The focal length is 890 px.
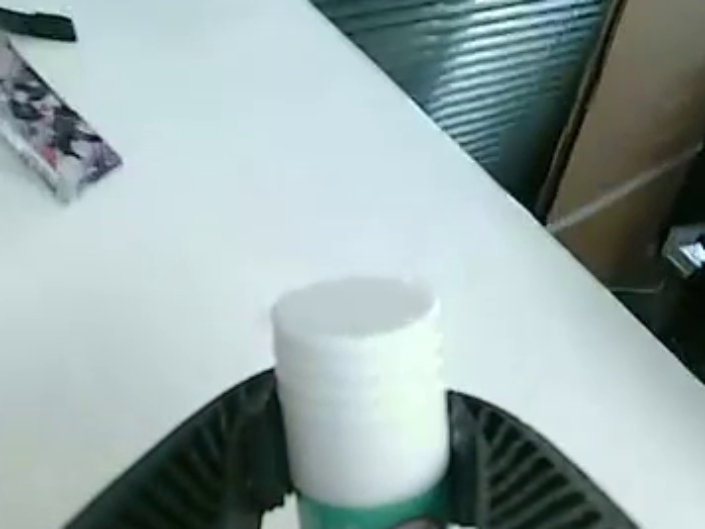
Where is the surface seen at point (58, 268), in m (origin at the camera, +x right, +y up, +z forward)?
(-0.156, -0.002, 0.483)

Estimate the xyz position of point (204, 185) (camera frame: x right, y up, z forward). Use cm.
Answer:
(-9.0, 4.9, 55.3)

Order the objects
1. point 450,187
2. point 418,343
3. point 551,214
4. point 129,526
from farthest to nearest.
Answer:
point 551,214, point 450,187, point 418,343, point 129,526

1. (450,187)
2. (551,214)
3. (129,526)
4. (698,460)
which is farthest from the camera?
(551,214)

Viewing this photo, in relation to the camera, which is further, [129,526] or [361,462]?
[361,462]

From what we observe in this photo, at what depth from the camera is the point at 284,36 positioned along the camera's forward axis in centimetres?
68.0

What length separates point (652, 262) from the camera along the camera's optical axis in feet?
5.398

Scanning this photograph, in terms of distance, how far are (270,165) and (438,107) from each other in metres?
0.624

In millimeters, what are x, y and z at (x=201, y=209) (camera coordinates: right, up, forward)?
(-90, 33, 538)

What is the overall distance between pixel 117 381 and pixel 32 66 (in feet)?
0.687

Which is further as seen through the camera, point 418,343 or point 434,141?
point 434,141

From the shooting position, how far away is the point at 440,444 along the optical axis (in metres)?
0.126

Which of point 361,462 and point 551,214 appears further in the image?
point 551,214

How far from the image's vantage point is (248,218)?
54.1 cm

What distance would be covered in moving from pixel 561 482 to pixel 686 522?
401 millimetres

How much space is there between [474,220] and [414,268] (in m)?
0.067

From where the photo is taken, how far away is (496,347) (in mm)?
515

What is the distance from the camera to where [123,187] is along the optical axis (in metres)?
0.535

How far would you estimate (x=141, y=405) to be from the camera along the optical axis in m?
0.439

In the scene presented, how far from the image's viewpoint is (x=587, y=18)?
1.224m

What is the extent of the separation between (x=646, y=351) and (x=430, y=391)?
0.449 m

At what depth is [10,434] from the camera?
41.4 centimetres

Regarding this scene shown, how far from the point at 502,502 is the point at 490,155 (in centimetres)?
124.1
